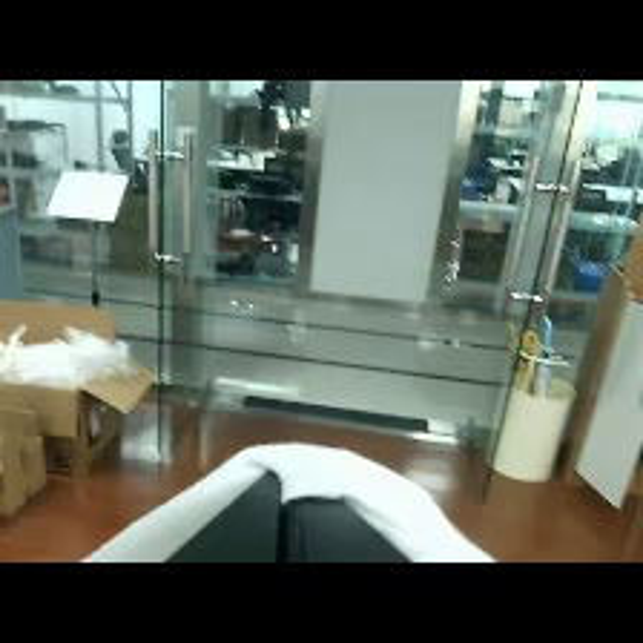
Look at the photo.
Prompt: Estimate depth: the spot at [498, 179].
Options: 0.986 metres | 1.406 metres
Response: 1.406 metres

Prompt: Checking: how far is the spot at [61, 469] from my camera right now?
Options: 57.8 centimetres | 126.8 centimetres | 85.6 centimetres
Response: 126.8 centimetres

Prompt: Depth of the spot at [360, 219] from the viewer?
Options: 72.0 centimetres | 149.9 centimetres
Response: 149.9 centimetres

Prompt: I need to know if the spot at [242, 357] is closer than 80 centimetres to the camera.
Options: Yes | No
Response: No

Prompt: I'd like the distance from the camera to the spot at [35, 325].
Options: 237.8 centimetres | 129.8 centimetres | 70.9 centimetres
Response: 129.8 centimetres

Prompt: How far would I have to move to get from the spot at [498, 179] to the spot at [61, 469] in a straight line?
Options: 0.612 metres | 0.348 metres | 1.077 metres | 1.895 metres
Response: 1.077 metres

